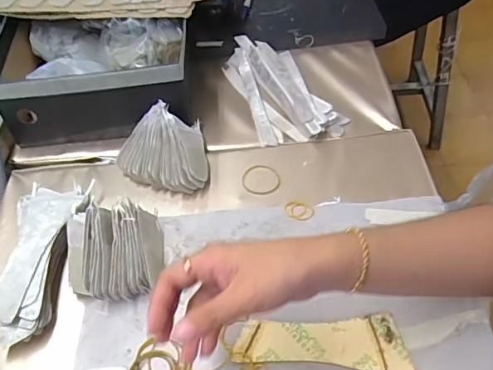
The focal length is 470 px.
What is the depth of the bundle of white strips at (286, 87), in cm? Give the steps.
Opposite edges: (242, 35), (331, 137)
Physical size: about 19.2 cm
Size in the image = sqrt((331 - 242)^2 + (137 - 35)^2) = 135 px
Distance from the camera = focal length * physical size / size in the image = 470 * 19.2 / 135 = 66.8 cm
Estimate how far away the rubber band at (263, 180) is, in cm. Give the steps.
Opposite edges: (241, 181), (281, 181)
Physical size: about 4.9 cm
Size in the image = 281 - 241 = 40 px
Distance from the camera = focal length * physical size / size in the image = 470 * 4.9 / 40 = 57.6 cm
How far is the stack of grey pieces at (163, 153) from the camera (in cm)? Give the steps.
Opposite edges: (128, 136), (208, 184)
Physical size: about 11.6 cm
Size in the image = sqrt((208 - 128)^2 + (184 - 136)^2) = 93 px
Distance from the camera = focal length * physical size / size in the image = 470 * 11.6 / 93 = 58.6 cm
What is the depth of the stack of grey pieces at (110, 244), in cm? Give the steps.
Opposite edges: (123, 200), (123, 300)
Physical size: about 10.6 cm
Size in the image = 300 - 200 = 100 px
Distance from the camera = focal length * physical size / size in the image = 470 * 10.6 / 100 = 49.8 cm
